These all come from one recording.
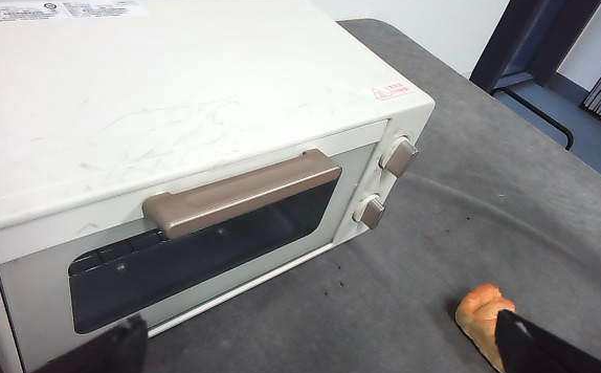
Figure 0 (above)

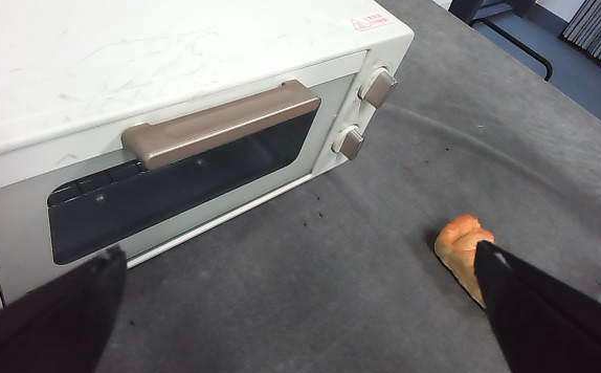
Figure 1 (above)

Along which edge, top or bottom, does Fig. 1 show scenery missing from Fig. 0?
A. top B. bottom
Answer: B.
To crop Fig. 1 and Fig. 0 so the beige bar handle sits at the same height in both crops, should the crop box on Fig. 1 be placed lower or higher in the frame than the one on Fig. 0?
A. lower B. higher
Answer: B.
